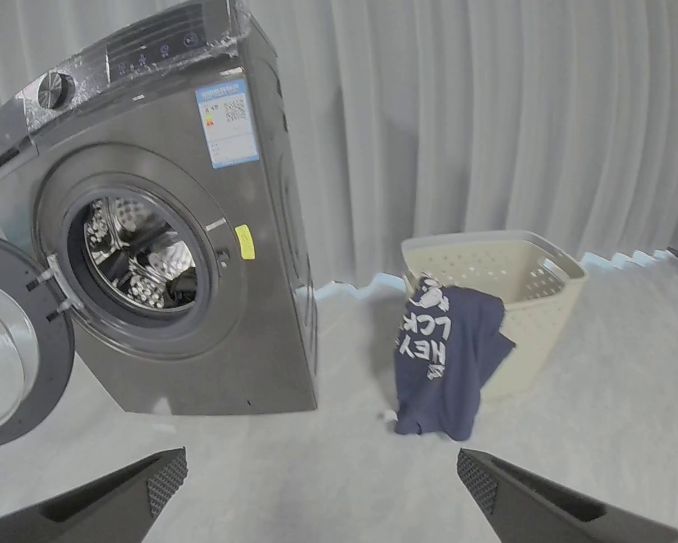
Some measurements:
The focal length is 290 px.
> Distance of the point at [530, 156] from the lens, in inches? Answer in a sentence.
Along the camera's viewing axis, the point at [530, 156] is 36.9 in out.
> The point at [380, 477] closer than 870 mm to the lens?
Yes
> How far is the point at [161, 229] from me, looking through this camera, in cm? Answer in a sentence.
From the viewpoint of this photo, the point at [161, 229] is 71.1 cm away.
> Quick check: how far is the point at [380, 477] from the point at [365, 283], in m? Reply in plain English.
Straight-line distance, the point at [380, 477] to the point at [365, 283]: 0.742 m.
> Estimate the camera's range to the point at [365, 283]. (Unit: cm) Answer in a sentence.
The point at [365, 283] sits 115.9 cm from the camera.
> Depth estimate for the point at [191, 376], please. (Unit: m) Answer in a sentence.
Relative to the camera, the point at [191, 376] sits at a depth of 0.585 m.
